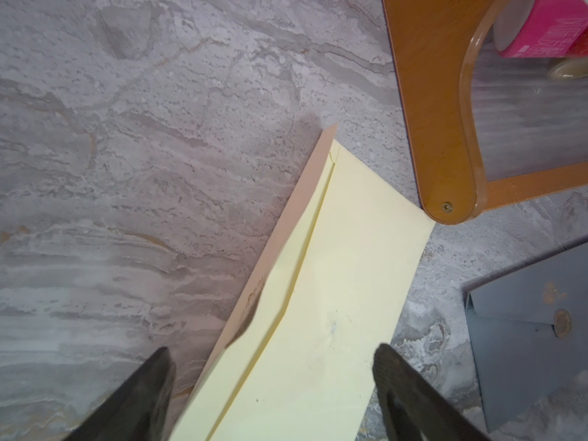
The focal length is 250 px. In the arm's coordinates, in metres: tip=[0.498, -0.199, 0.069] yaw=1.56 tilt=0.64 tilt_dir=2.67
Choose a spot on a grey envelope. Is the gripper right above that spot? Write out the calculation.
Grey envelope: pixel (528, 362)
Spot straight below the gripper: (248, 320)
Error right in the image ~ 0.249 m
Error up in the image ~ -0.057 m
Image right, in the arm's axes = (cos(yaw), sin(yaw)) = (cos(1.56), sin(1.56)) = (0.011, 1.000)
Image up, in the arm's axes = (-sin(yaw), cos(yaw)) = (-1.000, 0.011)
Move = error right * image right + error up * image up = 0.249 * (0.011, 1.000) + (-0.057) * (-1.000, 0.011) = (0.060, 0.248) m
New position = tip + move = (0.498, -0.199) + (0.060, 0.248) = (0.558, 0.049) m
Distance to move = sqrt(0.060**2 + 0.248**2) = 0.255 m
Lined up (within 0.02 m)? 0.255 >= 0.02, so no
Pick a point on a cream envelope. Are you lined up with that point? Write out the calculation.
Cream envelope: pixel (286, 382)
Spot straight below the gripper: (248, 320)
Error right in the image ~ 0.022 m
Error up in the image ~ -0.036 m
Image right, in the arm's axes = (cos(yaw), sin(yaw)) = (cos(1.56), sin(1.56)) = (0.011, 1.000)
Image up, in the arm's axes = (-sin(yaw), cos(yaw)) = (-1.000, 0.011)
Move = error right * image right + error up * image up = 0.022 * (0.011, 1.000) + (-0.036) * (-1.000, 0.011) = (0.036, 0.022) m
New position = tip + move = (0.498, -0.199) + (0.036, 0.022) = (0.534, -0.177) m
Distance to move = sqrt(0.036**2 + 0.022**2) = 0.042 m
Lined up (within 0.02 m)? 0.042 >= 0.02, so no
